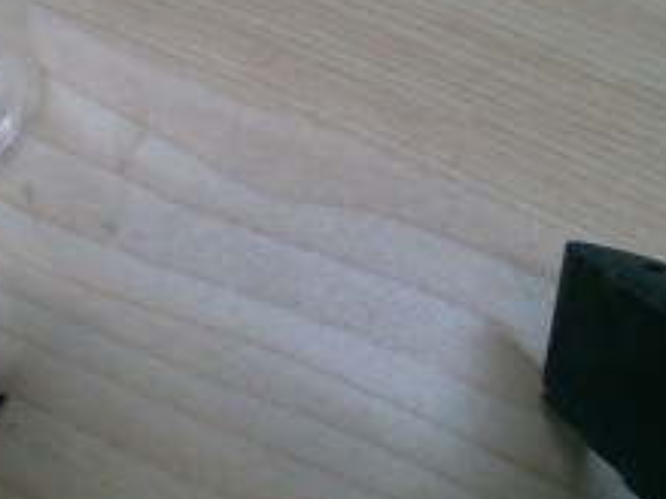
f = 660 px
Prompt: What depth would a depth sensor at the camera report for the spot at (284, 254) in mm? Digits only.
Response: 111

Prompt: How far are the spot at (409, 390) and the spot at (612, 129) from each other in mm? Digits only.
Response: 66

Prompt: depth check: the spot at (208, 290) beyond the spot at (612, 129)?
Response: nope

